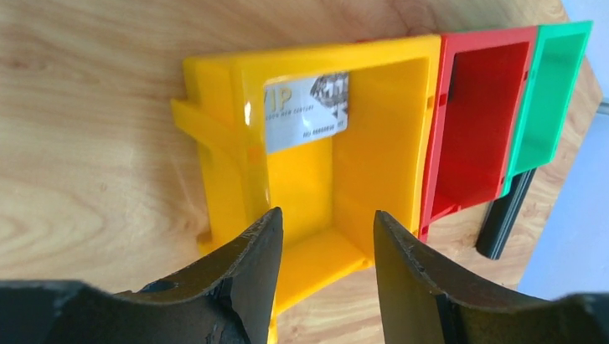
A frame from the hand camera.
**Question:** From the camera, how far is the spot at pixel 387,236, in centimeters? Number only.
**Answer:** 11.4

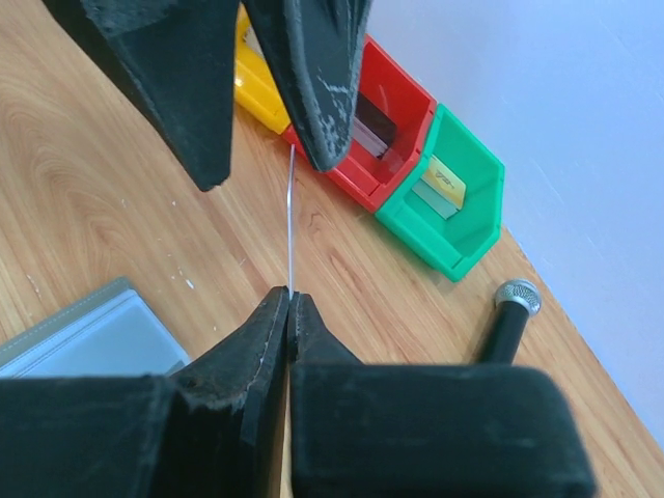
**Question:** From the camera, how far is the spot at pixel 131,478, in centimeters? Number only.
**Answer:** 3.0

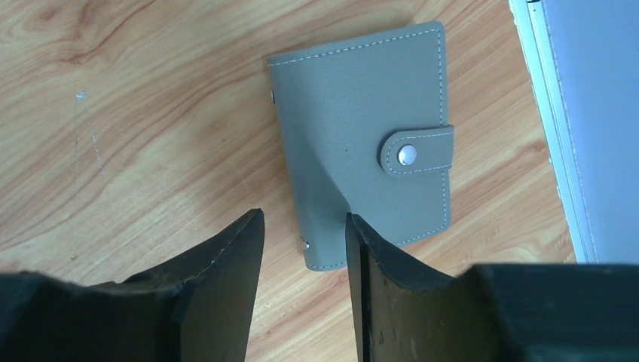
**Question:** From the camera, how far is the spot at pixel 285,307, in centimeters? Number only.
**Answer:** 18.6

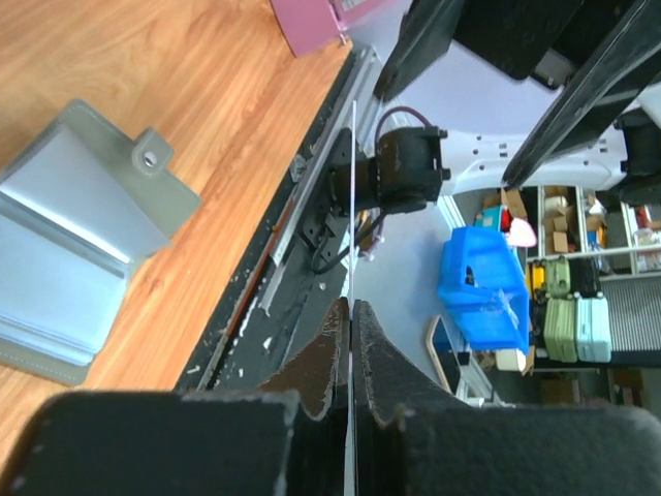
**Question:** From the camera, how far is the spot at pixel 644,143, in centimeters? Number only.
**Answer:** 43.3

